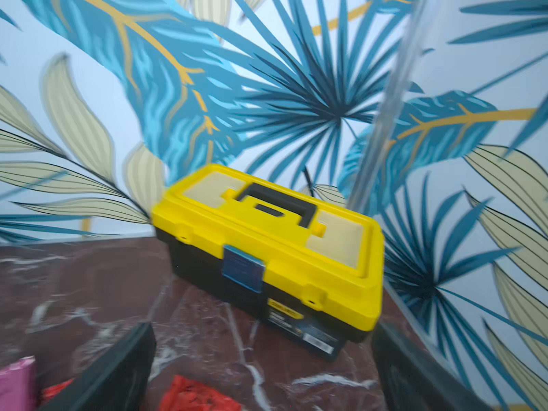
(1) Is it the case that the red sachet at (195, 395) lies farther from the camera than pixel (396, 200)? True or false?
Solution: False
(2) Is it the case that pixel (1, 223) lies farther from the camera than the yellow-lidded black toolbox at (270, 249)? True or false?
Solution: True
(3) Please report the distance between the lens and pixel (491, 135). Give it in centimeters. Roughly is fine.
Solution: Pixel (491, 135) sits about 37 centimeters away.
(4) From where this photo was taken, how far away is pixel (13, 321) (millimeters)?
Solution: About 349 millimeters.
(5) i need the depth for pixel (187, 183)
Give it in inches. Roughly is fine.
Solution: Close to 15 inches.
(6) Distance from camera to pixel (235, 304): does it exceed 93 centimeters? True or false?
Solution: False
